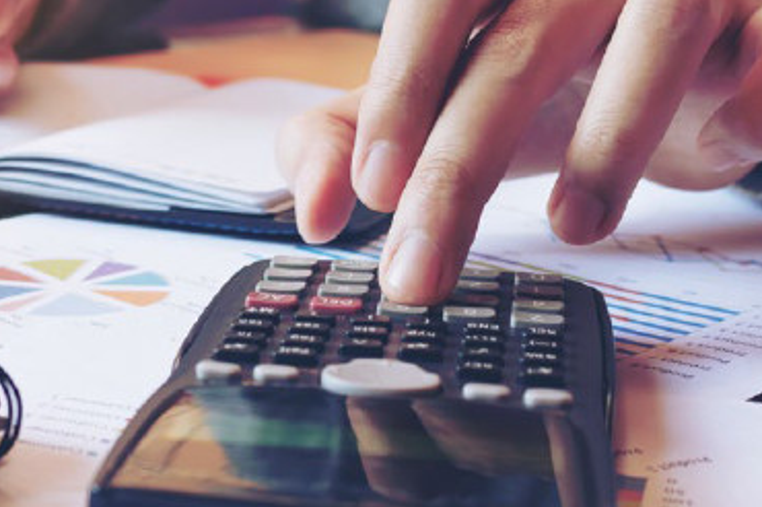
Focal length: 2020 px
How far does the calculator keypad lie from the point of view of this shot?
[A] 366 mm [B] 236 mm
[A] 366 mm
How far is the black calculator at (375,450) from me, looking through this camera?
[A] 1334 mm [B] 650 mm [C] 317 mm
[C] 317 mm
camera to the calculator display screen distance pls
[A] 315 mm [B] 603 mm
[A] 315 mm
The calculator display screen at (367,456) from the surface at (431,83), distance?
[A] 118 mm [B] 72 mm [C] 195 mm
[A] 118 mm
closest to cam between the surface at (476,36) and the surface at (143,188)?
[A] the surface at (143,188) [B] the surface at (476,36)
[B] the surface at (476,36)
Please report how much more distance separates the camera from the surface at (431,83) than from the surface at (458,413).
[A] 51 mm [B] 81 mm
[B] 81 mm
